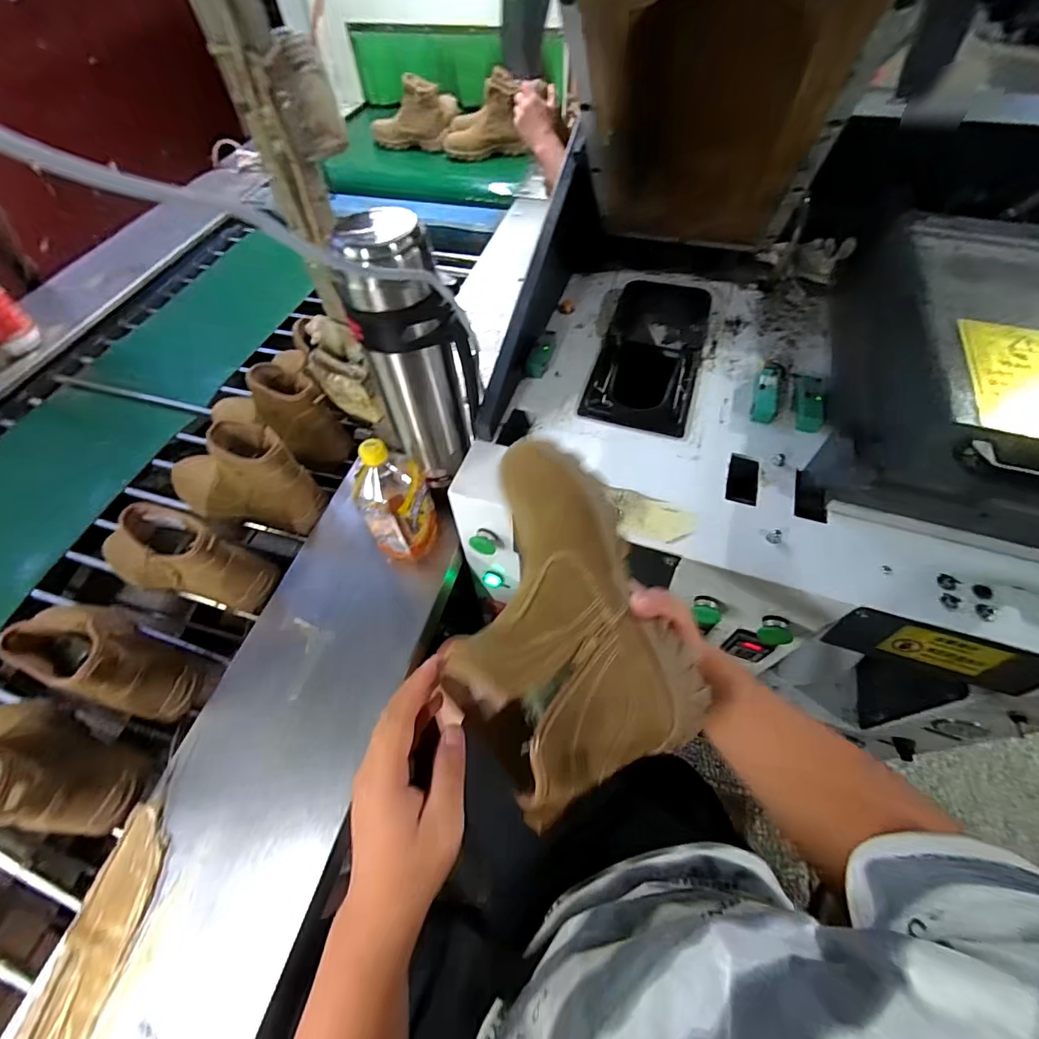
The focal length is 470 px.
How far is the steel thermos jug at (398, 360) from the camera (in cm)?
58.9
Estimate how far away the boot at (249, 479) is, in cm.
75.2
